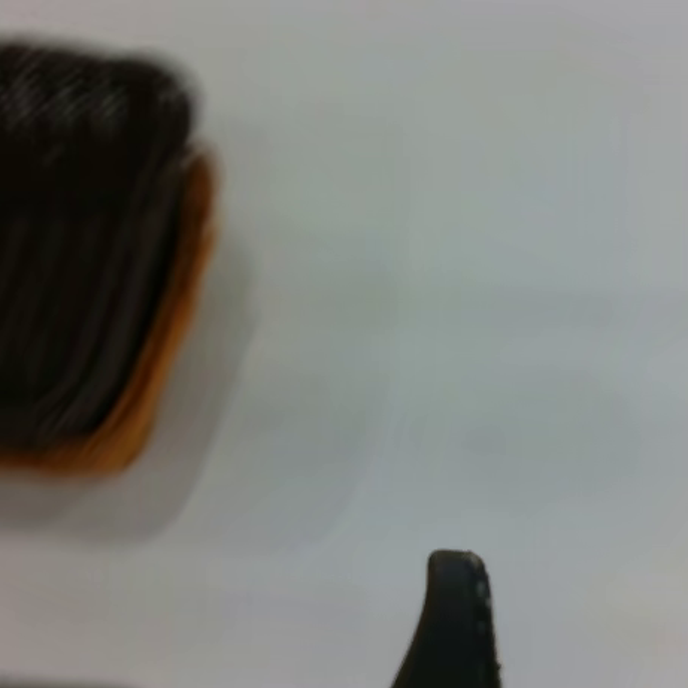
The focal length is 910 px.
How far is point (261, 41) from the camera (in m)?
0.635
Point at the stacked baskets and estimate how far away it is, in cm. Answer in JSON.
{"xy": [23, 239], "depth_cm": 52.4}
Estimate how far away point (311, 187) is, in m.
0.579
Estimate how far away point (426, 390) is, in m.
0.512
